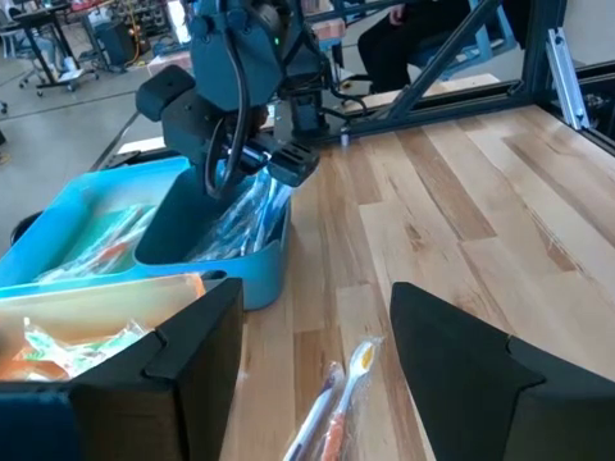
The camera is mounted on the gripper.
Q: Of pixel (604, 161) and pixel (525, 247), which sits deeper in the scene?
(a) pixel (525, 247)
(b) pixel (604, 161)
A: b
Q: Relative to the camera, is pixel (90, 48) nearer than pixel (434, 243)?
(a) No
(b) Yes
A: a
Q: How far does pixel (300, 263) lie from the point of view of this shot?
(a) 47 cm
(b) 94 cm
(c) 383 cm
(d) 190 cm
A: a
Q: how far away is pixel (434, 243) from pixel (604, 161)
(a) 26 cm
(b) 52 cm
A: a
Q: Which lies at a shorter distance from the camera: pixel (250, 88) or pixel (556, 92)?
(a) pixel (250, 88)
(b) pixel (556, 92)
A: a
